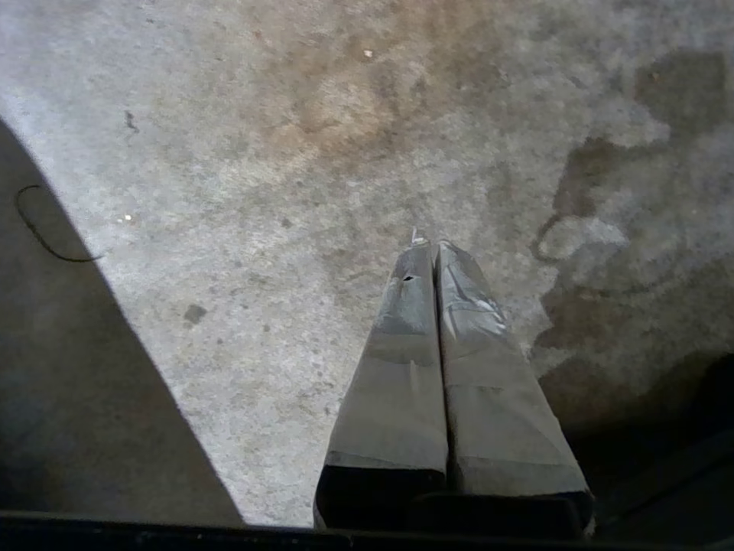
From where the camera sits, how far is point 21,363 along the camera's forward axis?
1.786 feet

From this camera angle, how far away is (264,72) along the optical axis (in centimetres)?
43.3

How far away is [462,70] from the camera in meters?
0.416

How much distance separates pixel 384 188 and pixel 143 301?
269mm

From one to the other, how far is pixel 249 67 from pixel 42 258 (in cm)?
28.6

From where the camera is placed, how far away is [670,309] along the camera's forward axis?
45.7 centimetres

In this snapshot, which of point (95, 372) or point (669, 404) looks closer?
point (669, 404)

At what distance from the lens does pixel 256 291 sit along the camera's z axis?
49.1cm

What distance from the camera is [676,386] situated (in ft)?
1.572

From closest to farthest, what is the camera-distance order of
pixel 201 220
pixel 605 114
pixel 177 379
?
pixel 605 114 → pixel 201 220 → pixel 177 379

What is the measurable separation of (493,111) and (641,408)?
1.091 feet

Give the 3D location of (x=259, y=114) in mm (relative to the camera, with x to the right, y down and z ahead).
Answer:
(-95, -143, 443)

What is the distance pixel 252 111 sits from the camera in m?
0.443

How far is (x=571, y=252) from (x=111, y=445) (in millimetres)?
538

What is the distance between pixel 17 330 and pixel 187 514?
0.280 m

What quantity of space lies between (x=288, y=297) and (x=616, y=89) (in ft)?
1.139

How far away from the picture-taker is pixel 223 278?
490 millimetres

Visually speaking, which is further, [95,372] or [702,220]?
[95,372]

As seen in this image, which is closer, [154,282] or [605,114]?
[605,114]

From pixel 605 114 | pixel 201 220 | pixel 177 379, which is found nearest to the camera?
pixel 605 114

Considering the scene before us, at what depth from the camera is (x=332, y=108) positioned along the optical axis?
1.429ft

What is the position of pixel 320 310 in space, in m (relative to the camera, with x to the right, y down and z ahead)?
(-0.045, 0.035, 0.490)

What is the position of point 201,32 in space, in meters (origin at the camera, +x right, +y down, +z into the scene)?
(-0.141, -0.208, 0.429)
